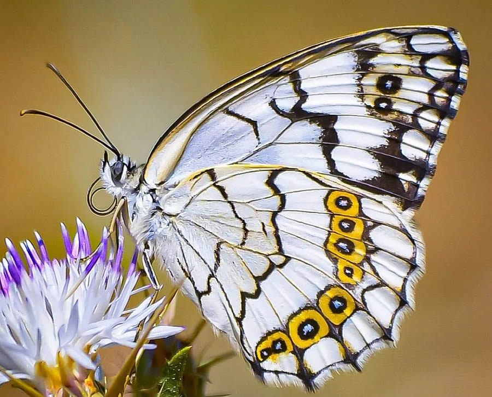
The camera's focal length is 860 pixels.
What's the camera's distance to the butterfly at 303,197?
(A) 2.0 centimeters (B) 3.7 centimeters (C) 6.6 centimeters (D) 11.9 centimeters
(C)
